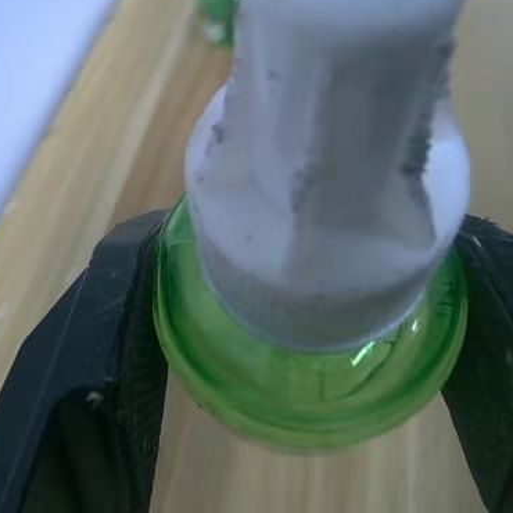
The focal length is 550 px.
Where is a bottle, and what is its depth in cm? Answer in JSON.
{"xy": [311, 298], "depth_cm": 5.6}
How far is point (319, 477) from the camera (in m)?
0.185
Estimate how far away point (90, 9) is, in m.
0.348
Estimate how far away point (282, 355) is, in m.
0.066
